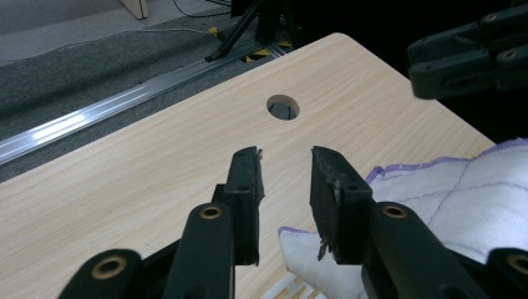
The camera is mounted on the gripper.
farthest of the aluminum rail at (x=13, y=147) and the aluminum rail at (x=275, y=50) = aluminum rail at (x=275, y=50)
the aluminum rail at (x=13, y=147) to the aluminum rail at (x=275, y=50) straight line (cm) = 118.9
